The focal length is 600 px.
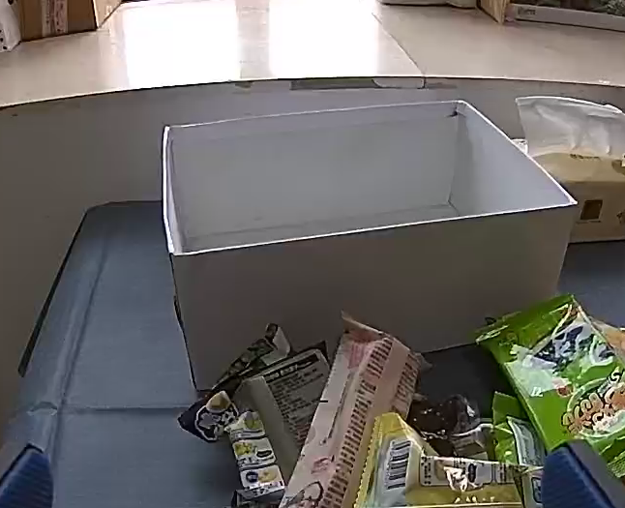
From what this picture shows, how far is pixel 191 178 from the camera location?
1.776ft

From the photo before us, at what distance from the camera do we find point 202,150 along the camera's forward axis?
0.53m

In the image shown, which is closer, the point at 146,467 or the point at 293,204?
the point at 146,467

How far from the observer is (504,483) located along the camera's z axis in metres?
0.27

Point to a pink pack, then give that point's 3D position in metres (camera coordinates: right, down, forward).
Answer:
(338,446), at (0.014, 0.100, 0.299)

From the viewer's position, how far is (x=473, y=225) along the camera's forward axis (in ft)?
1.27

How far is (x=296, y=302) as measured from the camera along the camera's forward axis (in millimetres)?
388

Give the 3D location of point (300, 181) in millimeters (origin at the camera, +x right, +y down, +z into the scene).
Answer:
(-11, -69, 565)

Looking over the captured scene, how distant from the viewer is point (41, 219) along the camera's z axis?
0.64m

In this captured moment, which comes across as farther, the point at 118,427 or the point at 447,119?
the point at 447,119

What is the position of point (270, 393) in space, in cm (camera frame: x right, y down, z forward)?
(-2.5, 8.2, 34.1)

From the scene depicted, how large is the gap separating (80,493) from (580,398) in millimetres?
319

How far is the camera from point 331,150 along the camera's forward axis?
1.823ft

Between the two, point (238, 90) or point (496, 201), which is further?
point (238, 90)

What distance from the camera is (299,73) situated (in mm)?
605

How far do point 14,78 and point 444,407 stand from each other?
619 millimetres

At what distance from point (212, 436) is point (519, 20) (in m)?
0.80

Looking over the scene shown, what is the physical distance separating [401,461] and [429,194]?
0.36 m
